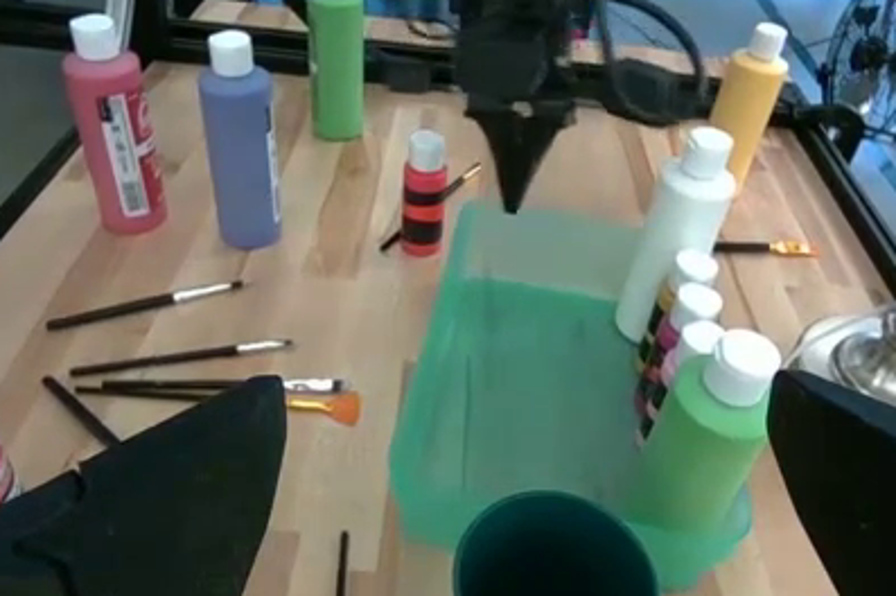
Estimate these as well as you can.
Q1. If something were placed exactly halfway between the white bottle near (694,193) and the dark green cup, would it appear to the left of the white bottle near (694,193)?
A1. yes

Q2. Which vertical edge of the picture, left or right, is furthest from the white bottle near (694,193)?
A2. left

